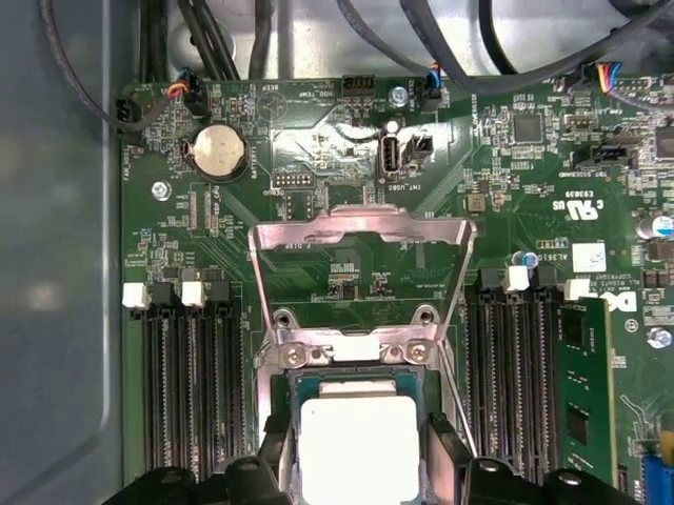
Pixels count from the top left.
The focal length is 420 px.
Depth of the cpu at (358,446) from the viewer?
Approximately 5.8 inches.
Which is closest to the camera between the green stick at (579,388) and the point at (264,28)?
The green stick at (579,388).
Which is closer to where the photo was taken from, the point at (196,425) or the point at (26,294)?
The point at (26,294).
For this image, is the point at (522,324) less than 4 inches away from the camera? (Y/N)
N.
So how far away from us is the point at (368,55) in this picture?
Approximately 7.1 inches.
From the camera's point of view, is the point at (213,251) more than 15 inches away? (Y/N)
N.
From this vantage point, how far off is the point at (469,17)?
Approximately 7.1 inches.
